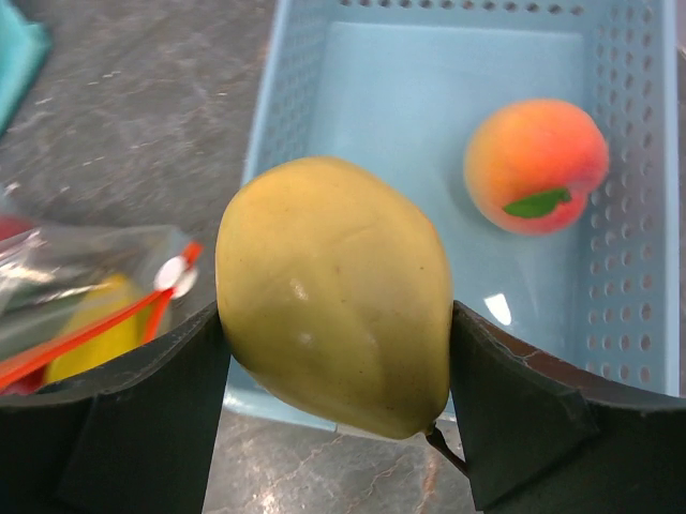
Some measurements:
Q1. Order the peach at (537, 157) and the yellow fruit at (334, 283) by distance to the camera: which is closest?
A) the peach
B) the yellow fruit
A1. B

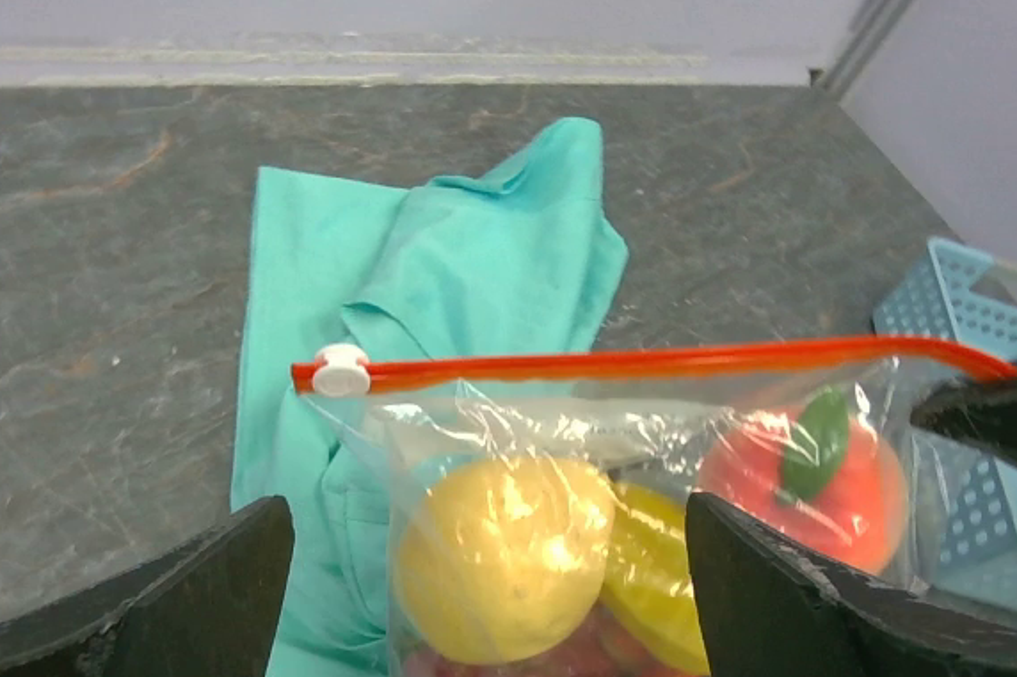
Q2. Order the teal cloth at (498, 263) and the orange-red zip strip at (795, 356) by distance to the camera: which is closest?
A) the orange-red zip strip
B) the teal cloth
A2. A

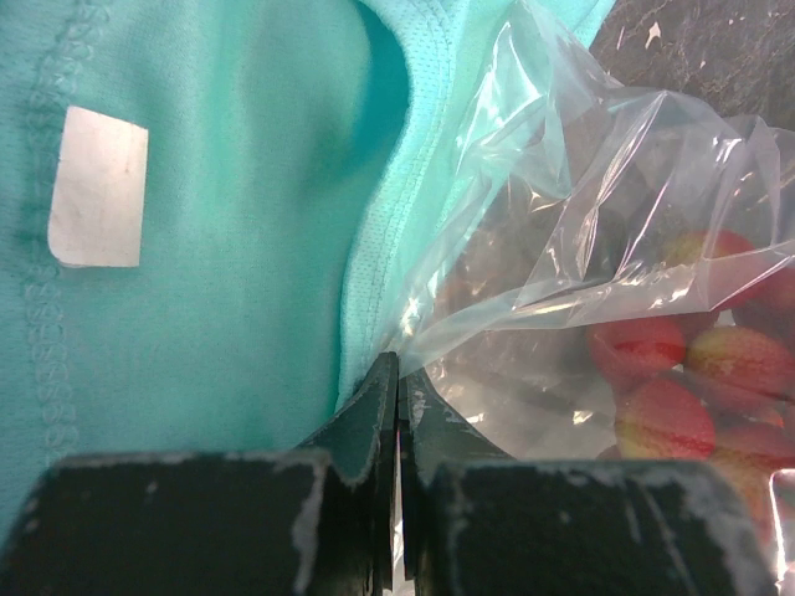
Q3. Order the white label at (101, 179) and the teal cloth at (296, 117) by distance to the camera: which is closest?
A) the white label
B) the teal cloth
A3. A

